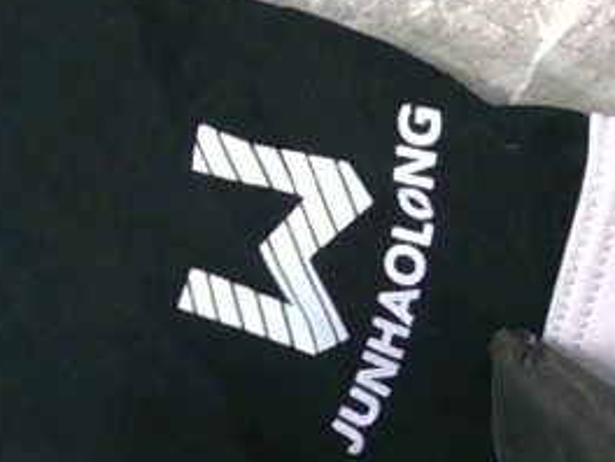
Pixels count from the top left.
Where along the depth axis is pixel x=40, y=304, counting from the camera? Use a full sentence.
From where the picture was taken, pixel x=40, y=304 is about 183 millimeters away.
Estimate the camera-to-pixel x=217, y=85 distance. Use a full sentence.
Measured from the camera, pixel x=217, y=85 is 163 millimeters away.
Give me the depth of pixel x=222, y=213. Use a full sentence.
The depth of pixel x=222, y=213 is 166 millimeters.
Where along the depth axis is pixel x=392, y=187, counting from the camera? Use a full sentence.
In camera coordinates, pixel x=392, y=187 has a depth of 152 millimeters.
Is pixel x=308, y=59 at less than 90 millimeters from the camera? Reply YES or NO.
NO
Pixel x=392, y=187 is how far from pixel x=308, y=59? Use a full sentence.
The distance separating pixel x=308, y=59 and pixel x=392, y=187 is roughly 24 millimeters.
